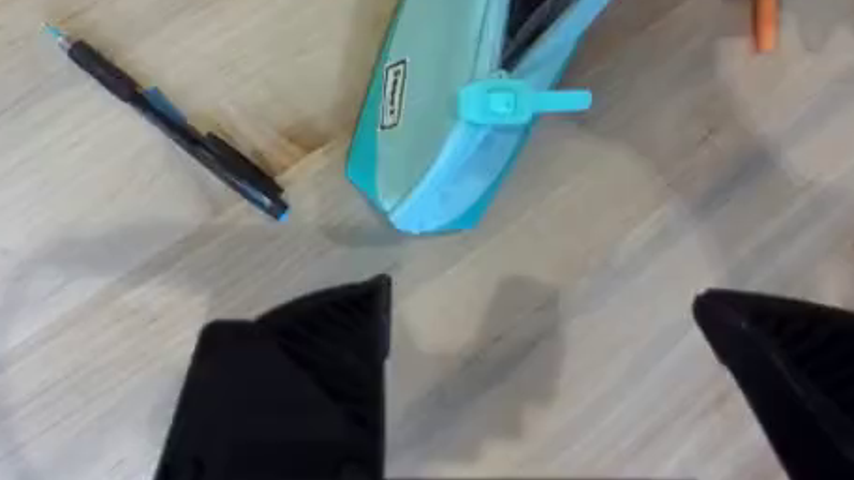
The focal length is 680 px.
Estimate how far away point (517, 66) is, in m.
0.288
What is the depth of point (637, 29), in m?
0.408
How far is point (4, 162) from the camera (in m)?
0.324
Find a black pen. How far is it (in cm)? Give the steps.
Pixel: (206, 149)
Edge pixels: (45, 25), (286, 209)
Size in pixels = √((286 − 45)² + (209 − 25)²) = 303 px
Physical size ≈ 14.7 cm
Distance = focal length × physical size / size in pixels = 680 × 14.7 / 303 = 33.0 cm
